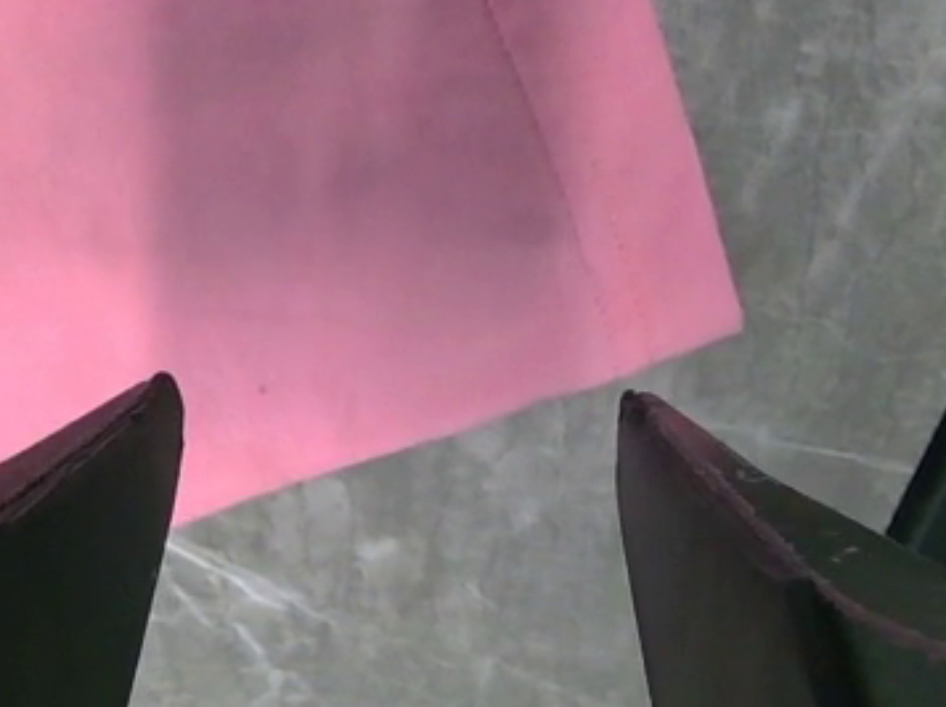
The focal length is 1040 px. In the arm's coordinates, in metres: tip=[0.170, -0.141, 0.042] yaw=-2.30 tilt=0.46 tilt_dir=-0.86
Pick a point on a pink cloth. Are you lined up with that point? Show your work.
Pink cloth: at (88, 19)
Where the gripper would land: (391, 303)
Offset right in the picture ≈ -0.046 m
Offset up in the picture ≈ 0.050 m
Picture right, in the arm's axes = (cos(yaw), sin(yaw)) = (cos(-2.30), sin(-2.30)) = (-0.666, -0.746)
Picture up, in the arm's axes = (-sin(yaw), cos(yaw)) = (0.746, -0.666)
Move = offset right · picture right + offset up · picture up = -0.046 · (-0.666, -0.746) + 0.050 · (0.746, -0.666) = (0.068, 0.001) m
Goal = tip + move = (0.170, -0.141) + (0.068, 0.001) = (0.238, -0.140) m
Length of the move = √(0.068² + 0.001²) = 0.068 m
Lined up (within 0.02 m)? 0.068 ≥ 0.02, so no
